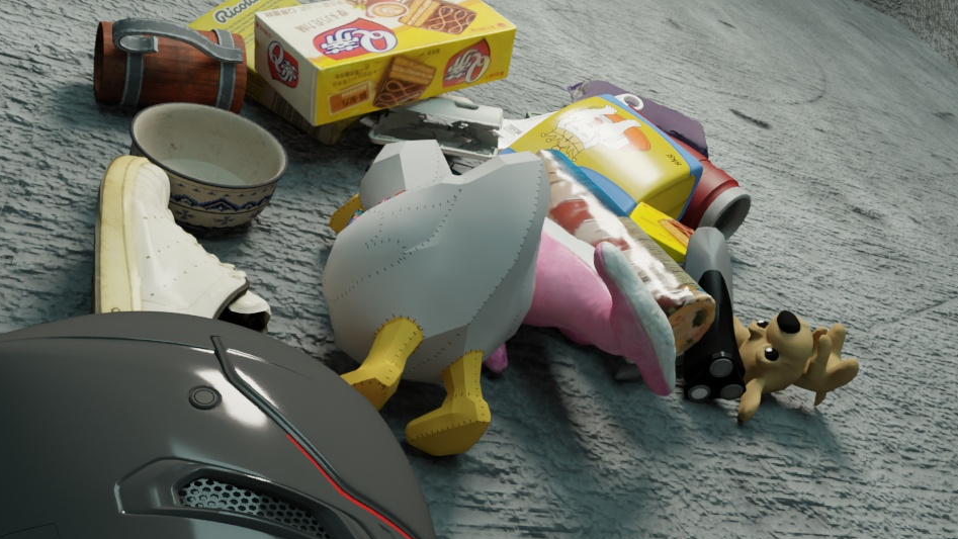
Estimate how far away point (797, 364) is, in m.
0.824
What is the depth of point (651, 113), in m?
1.216
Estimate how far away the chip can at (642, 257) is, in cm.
83.8
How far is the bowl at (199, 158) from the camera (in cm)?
73.0
